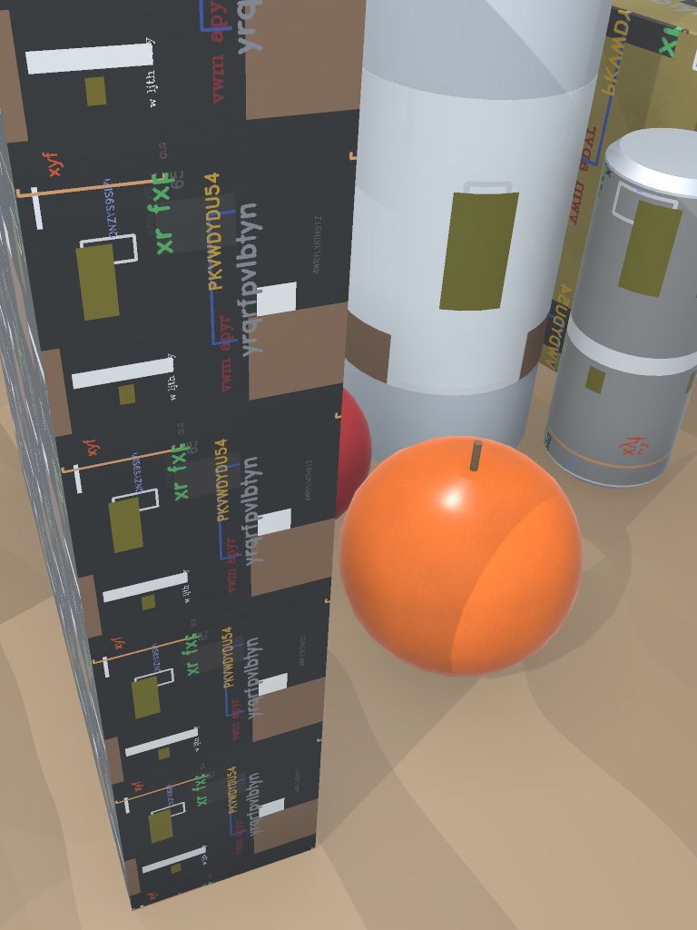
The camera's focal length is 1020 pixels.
How far is the can located at [631, 317] from me, looking through this camera, in mm? Return JSON.
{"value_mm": 369}

From this vantage point, how far off is pixel [675, 180], in mm? Return JSON.
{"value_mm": 338}

Which is nearer to us in this shot, pixel [213, 480] or pixel [177, 877]? Return JSON.
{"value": "pixel [213, 480]"}

Determine whether pixel [338, 657] or pixel [108, 491] is closer to the camera. Return JSON.
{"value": "pixel [108, 491]"}

Does pixel [428, 303] sit beyond the 490 mm mark from the camera? Return JSON.
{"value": false}

